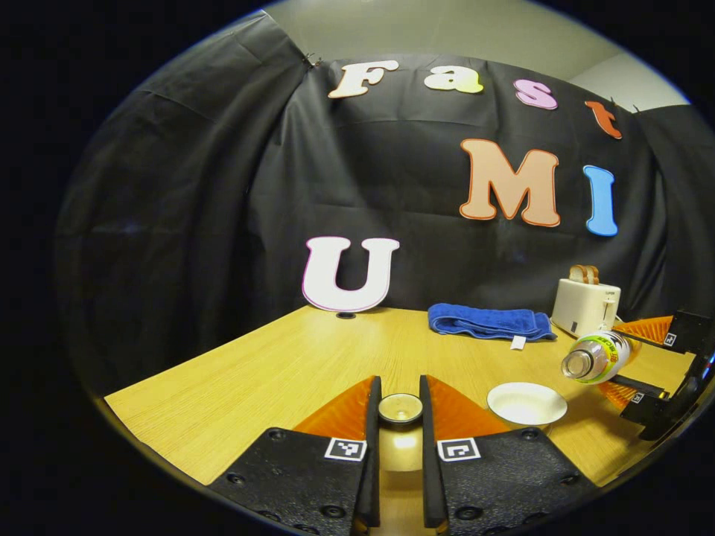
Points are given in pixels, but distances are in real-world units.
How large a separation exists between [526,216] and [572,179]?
265 millimetres

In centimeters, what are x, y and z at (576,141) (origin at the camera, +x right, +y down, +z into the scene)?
(76.2, -55.6, 46.1)

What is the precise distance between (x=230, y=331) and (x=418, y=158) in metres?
0.890

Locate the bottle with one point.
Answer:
(594,357)

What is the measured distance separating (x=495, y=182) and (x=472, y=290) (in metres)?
0.401

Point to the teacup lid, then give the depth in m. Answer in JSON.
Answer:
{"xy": [401, 409], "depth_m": 0.108}

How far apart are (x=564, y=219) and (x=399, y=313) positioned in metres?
0.648

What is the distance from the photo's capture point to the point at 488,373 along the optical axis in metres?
0.307

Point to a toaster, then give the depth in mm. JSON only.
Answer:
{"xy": [585, 307], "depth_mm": 368}

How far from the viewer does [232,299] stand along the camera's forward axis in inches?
27.81

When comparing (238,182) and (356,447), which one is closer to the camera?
(356,447)

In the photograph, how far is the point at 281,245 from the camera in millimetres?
796

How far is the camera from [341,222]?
793 millimetres

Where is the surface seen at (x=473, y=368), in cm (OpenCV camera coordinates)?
(18.7, 19.3, 33.2)

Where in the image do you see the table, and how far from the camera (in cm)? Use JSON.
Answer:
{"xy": [284, 372], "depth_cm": 30.8}

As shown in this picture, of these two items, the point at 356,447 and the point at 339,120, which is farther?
the point at 339,120

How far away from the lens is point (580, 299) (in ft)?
1.292

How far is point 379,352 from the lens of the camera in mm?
411

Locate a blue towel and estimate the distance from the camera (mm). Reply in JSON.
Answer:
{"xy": [488, 321], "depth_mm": 510}

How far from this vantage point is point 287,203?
0.799 metres

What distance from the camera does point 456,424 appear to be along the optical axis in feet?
0.270

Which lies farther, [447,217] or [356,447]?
[447,217]
